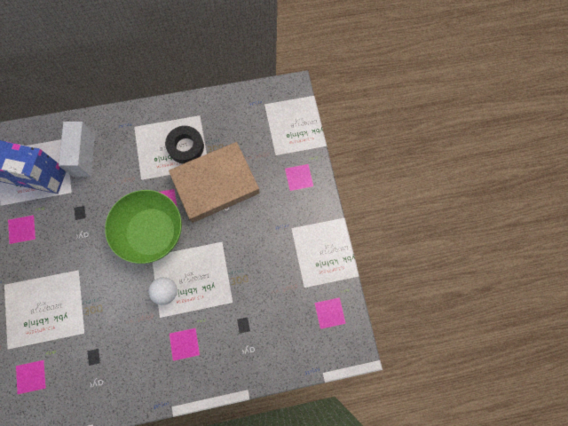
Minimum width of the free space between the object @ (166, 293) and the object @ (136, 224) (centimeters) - 2.6 centimetres
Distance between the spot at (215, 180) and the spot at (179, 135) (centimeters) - 10.8 centimetres
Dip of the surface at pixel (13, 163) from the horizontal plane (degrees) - 0 deg
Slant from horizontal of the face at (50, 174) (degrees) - 90 deg
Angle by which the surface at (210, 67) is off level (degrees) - 90 deg
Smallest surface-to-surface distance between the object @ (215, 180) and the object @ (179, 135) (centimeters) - 0.8 centimetres
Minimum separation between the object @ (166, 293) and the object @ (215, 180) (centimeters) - 9.8 centimetres
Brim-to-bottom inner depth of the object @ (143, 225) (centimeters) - 4.2 centimetres
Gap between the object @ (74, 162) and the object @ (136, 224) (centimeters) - 8.6 centimetres
